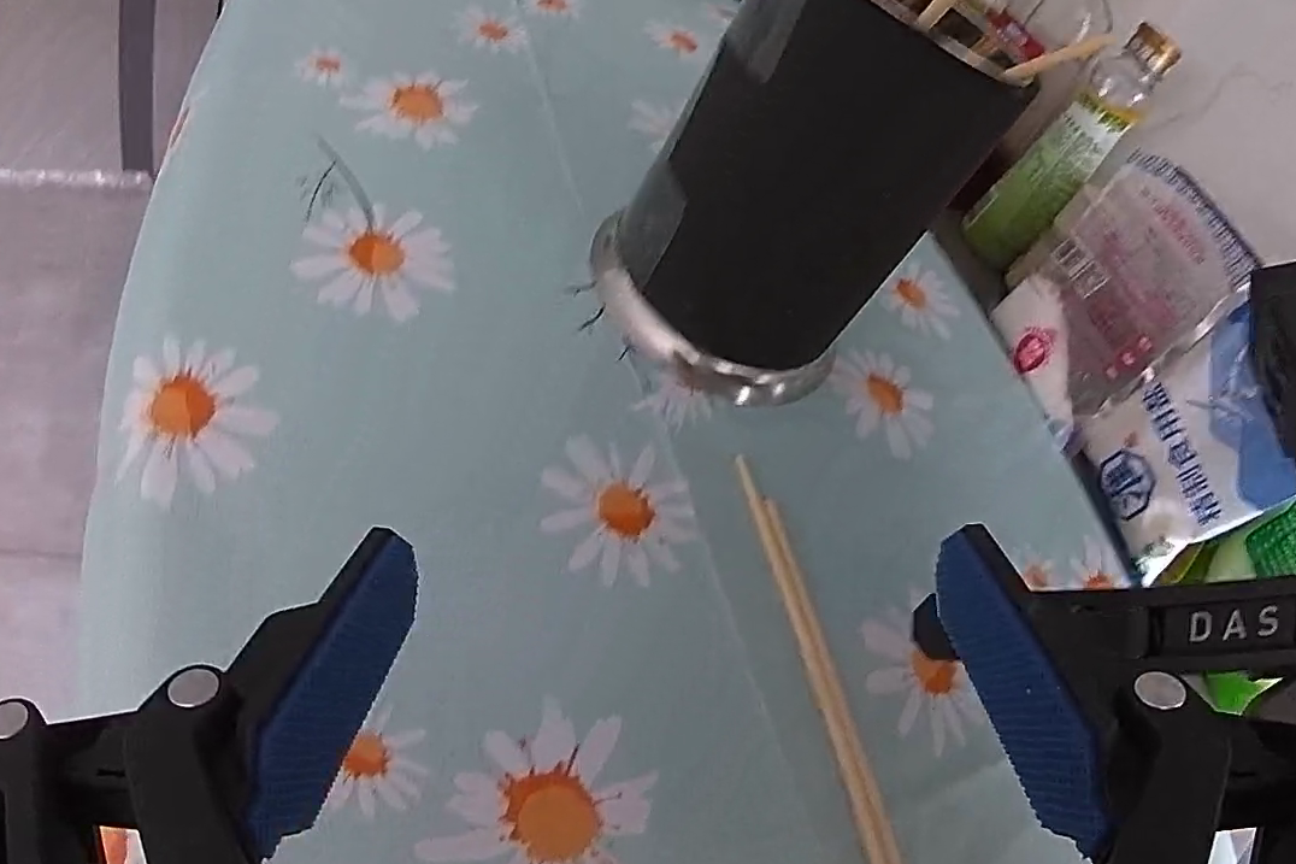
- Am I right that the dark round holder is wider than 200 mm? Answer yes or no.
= No
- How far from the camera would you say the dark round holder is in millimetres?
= 225
